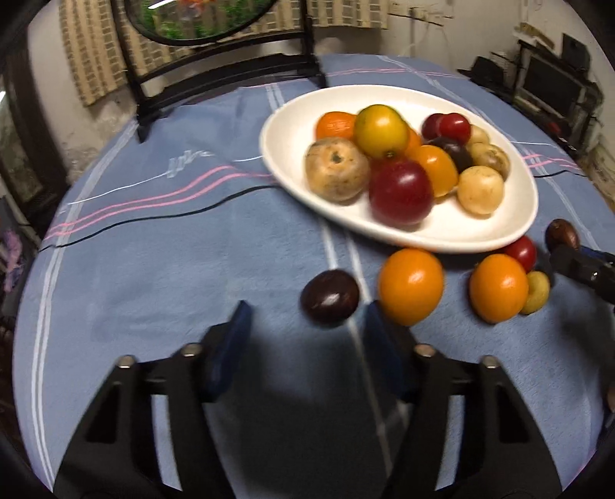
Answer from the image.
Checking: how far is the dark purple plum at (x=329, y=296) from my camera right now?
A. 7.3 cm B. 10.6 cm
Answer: B. 10.6 cm
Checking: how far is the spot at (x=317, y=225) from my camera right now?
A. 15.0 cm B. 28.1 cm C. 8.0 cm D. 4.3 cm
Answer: A. 15.0 cm
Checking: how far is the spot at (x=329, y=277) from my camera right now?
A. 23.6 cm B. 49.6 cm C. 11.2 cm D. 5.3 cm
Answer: C. 11.2 cm
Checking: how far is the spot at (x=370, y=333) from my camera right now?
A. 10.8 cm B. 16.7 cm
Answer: A. 10.8 cm
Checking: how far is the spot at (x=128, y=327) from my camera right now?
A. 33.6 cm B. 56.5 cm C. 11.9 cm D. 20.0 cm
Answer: C. 11.9 cm
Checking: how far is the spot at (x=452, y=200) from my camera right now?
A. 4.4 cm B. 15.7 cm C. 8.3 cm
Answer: B. 15.7 cm
